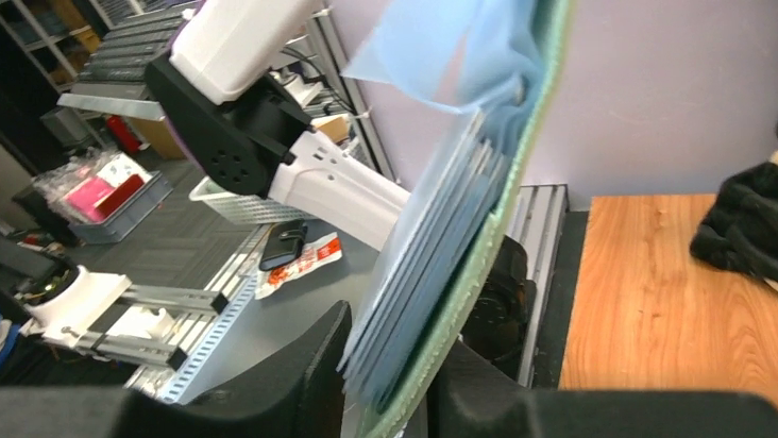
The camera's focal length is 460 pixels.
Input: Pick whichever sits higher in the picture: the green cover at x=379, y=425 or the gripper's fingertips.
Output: the gripper's fingertips
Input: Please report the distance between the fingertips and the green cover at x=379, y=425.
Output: roughly 59 mm
